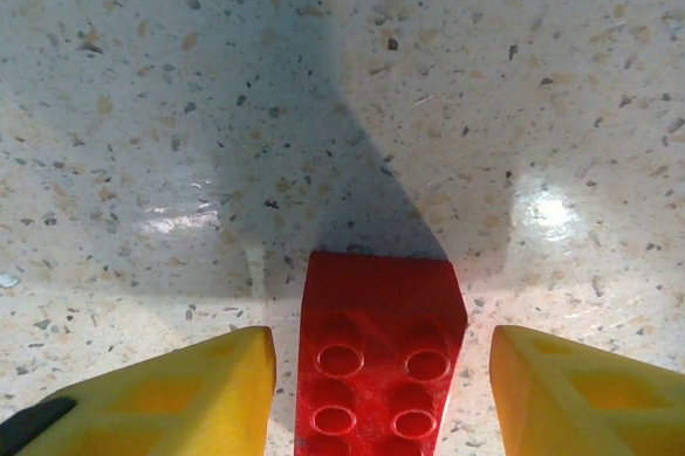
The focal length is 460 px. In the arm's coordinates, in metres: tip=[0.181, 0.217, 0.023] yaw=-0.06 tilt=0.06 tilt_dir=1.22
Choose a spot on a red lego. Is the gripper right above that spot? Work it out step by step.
Red lego: pixel (383, 318)
Where the gripper would land: (383, 350)
Offset right in the image ~ -0.001 m
Offset up in the image ~ 0.011 m
Image right, in the arm's axes = (cos(yaw), sin(yaw)) = (cos(-0.06), sin(-0.06)) = (0.998, -0.060)
Image up, in the arm's axes = (-sin(yaw), cos(yaw)) = (0.060, 0.998)
Move = offset right * image right + offset up * image up = -0.001 * (0.998, -0.060) + 0.011 * (0.060, 0.998) = (0.000, 0.011) m
New position = tip + move = (0.181, 0.217) + (0.000, 0.011) = (0.181, 0.228) m
Length of the move = sqrt(0.000**2 + 0.011**2) = 0.011 m
Lined up (within 0.02 m)? 0.011 < 0.02, so yes
